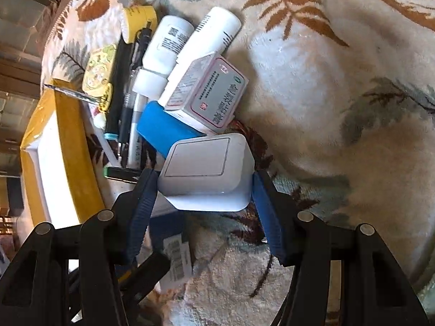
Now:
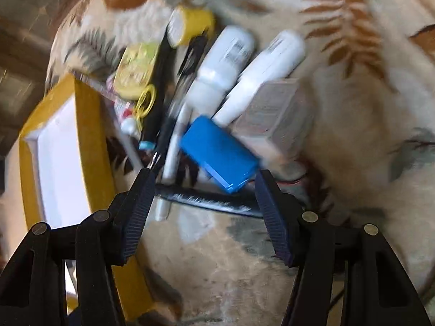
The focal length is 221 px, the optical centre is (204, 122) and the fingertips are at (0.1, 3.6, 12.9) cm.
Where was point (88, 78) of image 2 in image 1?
[64, 85]
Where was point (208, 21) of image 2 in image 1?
[152, 14]
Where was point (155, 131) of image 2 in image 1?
[116, 122]
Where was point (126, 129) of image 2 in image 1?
[98, 124]
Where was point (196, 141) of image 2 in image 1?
[149, 125]
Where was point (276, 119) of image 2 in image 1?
[191, 90]
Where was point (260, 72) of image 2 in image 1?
[191, 51]
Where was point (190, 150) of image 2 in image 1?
[145, 134]
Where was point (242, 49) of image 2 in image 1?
[177, 33]
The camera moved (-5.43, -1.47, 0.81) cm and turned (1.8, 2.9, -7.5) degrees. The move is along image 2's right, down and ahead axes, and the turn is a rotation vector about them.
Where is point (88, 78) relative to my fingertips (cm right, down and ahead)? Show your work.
Same point in image 1: (64, 85)
Lens distortion: too large to triangulate
Depth ≈ 24.1 cm
Right of the camera ≈ -14.3 cm
Down from the camera ≈ -5.3 cm
From the fingertips = (right, down, depth) - fingertips = (-14.3, -5.3, 24.1) - (0.1, 3.6, 12.9) = (-14.4, -8.9, 11.2) cm
Between the fingers? no
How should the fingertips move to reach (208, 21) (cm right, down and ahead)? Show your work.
Same point in image 1: (152, 14)
Lens distortion: too large to triangulate
Depth ≈ 19.7 cm
Right of the camera ≈ 0.3 cm
Down from the camera ≈ -9.6 cm
From the fingertips = (right, down, depth) - fingertips = (0.3, -9.6, 19.7) - (0.1, 3.6, 12.9) = (0.2, -13.2, 6.8) cm
Between the fingers? no
